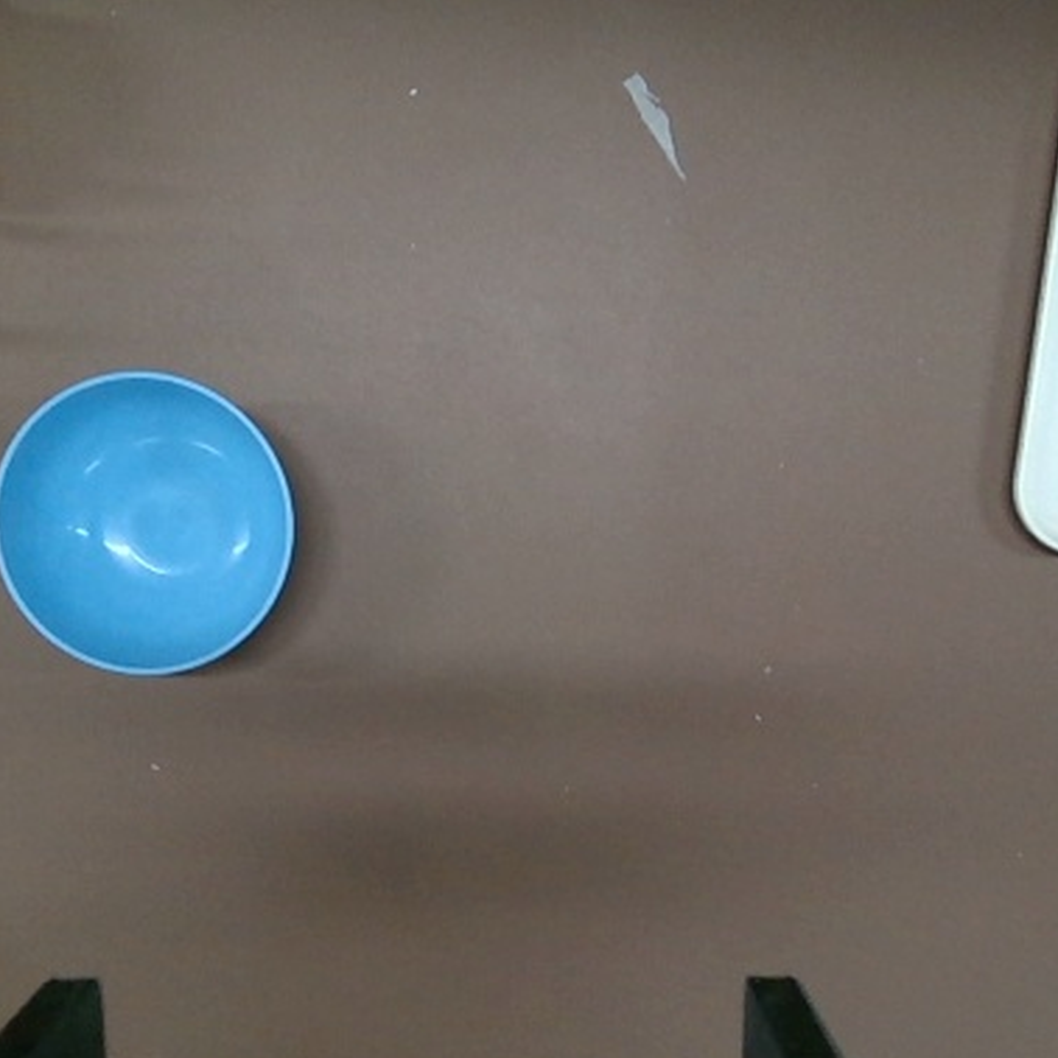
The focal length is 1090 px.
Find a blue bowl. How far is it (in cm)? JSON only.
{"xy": [138, 524], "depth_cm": 51.8}
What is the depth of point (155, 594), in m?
0.519
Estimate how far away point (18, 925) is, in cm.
55.2
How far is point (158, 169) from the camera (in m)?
0.515
